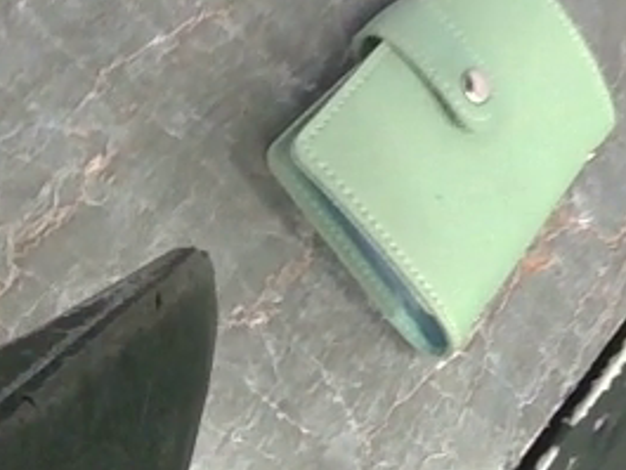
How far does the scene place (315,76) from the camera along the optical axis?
0.278 m

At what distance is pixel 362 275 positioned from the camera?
0.275m

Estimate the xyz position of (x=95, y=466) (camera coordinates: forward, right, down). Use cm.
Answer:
(11.3, -2.1, 2.3)

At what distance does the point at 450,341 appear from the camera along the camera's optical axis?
27.2cm

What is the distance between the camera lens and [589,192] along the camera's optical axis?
13.18 inches

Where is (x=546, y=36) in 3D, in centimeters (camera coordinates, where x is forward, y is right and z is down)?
(29.6, 7.0, -5.9)

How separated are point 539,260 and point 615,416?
6.1 centimetres

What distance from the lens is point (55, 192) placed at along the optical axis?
0.782 feet

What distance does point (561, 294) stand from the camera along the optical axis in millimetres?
322

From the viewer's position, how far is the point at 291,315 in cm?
26.8

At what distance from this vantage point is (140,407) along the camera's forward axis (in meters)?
0.124

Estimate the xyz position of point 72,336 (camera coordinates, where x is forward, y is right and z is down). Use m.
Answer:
(0.113, -0.024, 0.010)

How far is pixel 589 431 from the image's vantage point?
1.059ft

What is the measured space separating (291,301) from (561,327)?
0.325 feet

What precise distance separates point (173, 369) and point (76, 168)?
0.116 m

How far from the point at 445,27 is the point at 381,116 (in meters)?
0.035

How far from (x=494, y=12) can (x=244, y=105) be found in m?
0.078
